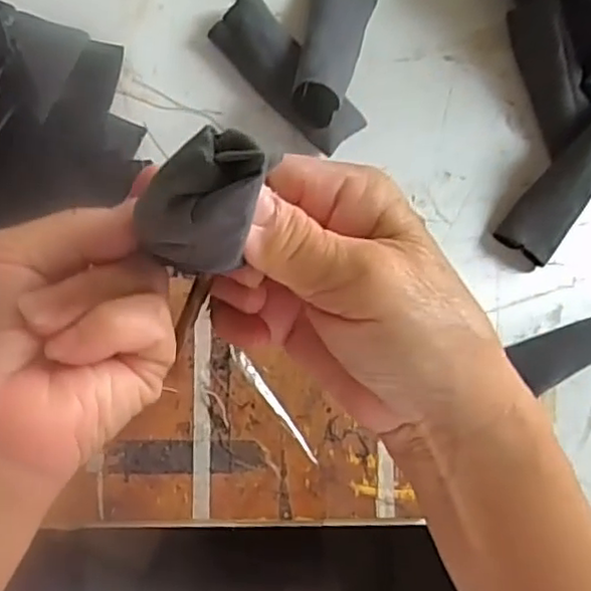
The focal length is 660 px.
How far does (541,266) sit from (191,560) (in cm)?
59.8

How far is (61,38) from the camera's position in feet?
1.250

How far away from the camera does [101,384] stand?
0.612 ft

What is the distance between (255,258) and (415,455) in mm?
91

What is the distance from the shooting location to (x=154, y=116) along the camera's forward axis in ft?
1.304

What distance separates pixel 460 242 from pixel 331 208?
0.238 m

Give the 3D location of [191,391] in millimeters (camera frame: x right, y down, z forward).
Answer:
(-61, 54, 358)

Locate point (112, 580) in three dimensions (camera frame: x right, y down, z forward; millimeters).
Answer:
(-246, 378, 812)

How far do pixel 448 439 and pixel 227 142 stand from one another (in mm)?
131

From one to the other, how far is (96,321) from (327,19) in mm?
294

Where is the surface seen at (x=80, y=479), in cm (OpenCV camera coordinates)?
(-11.6, 9.9, 32.9)

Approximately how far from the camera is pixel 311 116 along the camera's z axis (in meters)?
0.395

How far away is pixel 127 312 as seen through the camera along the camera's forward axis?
0.188 m

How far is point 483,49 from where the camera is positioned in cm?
47.2

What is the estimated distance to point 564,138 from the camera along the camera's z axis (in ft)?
1.513

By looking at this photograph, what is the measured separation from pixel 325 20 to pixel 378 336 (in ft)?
0.893

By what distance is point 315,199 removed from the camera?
215mm

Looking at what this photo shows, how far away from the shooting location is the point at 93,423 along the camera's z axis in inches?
7.29
